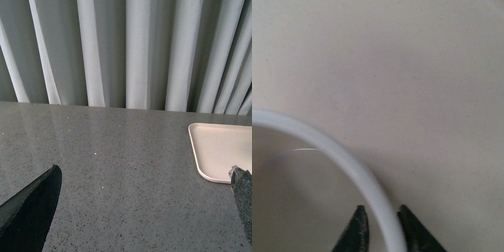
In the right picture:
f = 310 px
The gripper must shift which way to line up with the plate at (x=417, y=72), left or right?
right
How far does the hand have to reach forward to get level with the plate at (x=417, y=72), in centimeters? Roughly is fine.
10 centimeters
